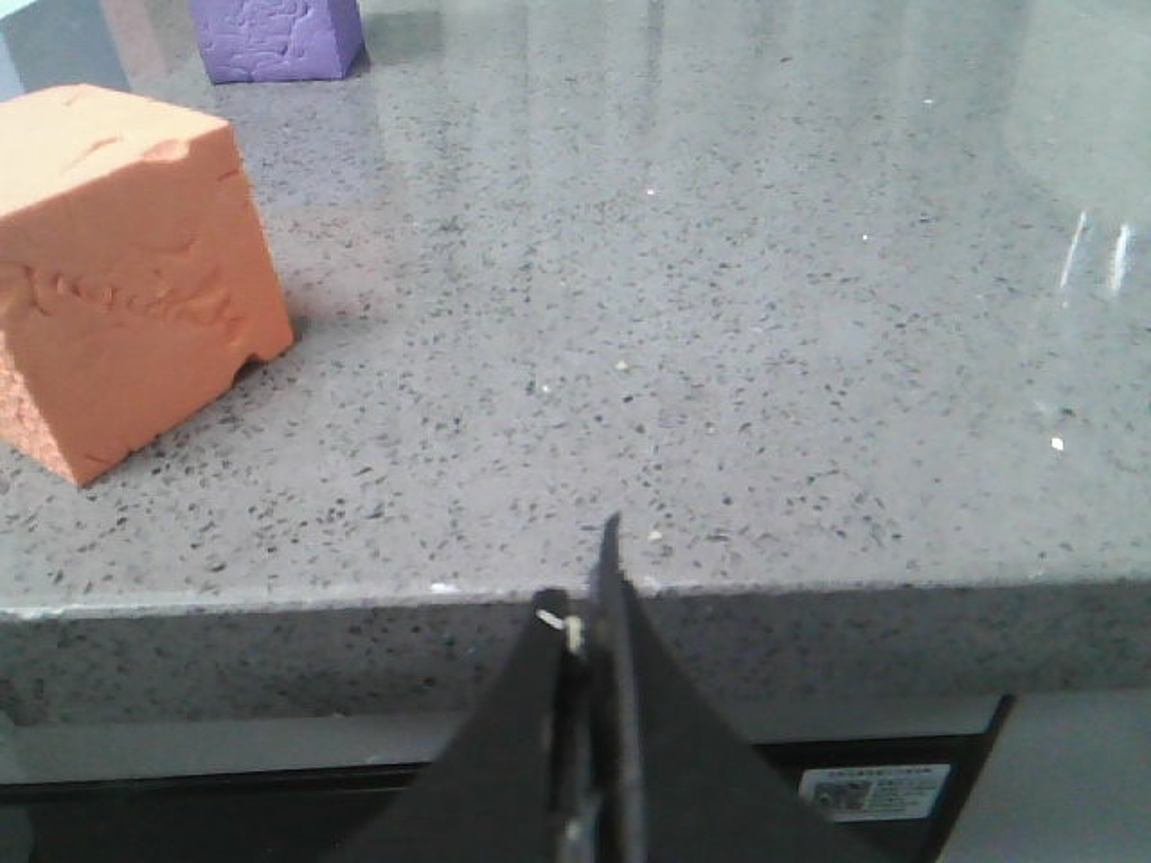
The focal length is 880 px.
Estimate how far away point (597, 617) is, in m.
0.102
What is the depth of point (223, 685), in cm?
17.5
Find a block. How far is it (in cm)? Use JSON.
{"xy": [141, 295], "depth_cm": 18.8}
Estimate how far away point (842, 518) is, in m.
0.176
